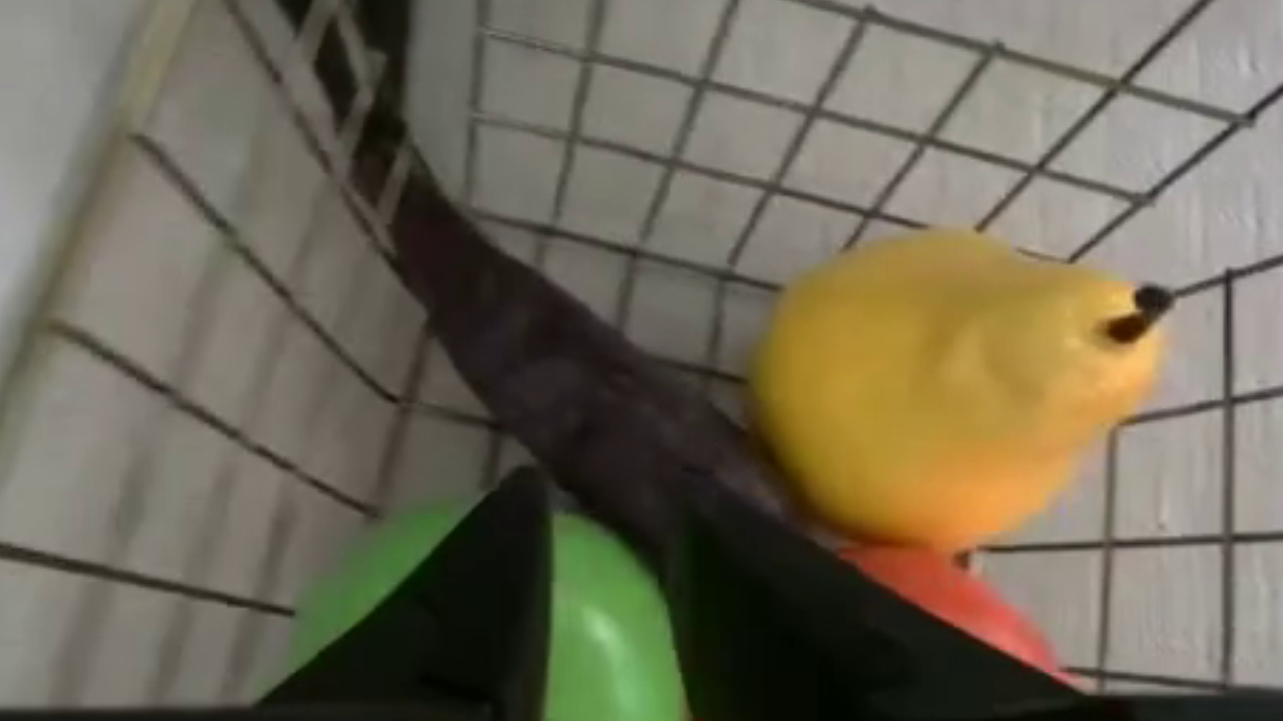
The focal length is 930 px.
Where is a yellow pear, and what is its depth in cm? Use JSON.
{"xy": [957, 356], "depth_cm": 16.2}
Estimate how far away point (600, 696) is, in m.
0.150
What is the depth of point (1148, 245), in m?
0.266
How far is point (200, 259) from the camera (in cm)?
25.0
